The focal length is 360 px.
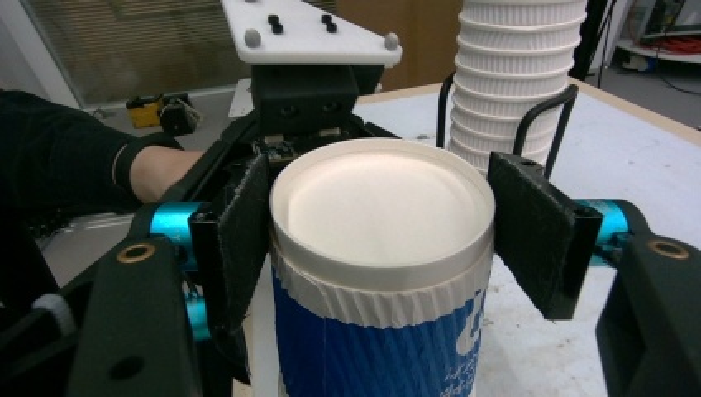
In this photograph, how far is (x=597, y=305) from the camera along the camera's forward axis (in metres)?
0.253

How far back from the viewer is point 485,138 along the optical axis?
0.260 metres

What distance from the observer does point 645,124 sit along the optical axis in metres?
0.457

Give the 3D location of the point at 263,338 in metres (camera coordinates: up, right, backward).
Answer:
(-0.099, -0.062, -0.253)

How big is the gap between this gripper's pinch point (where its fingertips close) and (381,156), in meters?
0.020

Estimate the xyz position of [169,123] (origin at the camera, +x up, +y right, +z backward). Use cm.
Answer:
(40.6, -98.8, -194.9)

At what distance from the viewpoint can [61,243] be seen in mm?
1352

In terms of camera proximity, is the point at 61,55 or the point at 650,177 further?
the point at 61,55

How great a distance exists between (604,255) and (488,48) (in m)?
0.186

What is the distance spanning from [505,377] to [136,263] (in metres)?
0.225

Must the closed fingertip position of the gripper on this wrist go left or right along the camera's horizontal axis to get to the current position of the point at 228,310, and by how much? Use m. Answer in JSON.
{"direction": "left", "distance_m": 0.036}

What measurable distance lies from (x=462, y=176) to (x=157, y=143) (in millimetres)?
228

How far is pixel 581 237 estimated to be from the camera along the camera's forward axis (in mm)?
74

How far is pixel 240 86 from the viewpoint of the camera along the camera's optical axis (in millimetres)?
2404

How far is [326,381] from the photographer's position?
0.288 ft

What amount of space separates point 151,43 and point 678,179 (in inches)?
106.21

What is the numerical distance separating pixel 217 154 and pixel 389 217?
3.96 inches

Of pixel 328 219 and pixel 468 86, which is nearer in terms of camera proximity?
pixel 328 219

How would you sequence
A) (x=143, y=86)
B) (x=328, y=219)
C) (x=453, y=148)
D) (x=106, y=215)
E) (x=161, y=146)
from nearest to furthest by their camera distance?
(x=328, y=219) → (x=161, y=146) → (x=453, y=148) → (x=106, y=215) → (x=143, y=86)

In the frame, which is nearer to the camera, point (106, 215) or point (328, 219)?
point (328, 219)

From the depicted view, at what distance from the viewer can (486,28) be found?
22.3cm

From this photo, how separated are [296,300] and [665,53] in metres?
3.024

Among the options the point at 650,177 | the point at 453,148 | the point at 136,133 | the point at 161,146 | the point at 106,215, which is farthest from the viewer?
the point at 136,133

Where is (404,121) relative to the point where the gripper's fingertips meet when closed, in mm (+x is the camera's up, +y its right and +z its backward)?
(117, 68, -408)

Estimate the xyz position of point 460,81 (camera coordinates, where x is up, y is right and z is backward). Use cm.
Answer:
(8.4, 8.0, -26.1)

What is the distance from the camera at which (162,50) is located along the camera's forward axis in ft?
7.629

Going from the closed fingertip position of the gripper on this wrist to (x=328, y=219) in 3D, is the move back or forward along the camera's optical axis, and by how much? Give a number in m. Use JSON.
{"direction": "back", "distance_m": 0.022}
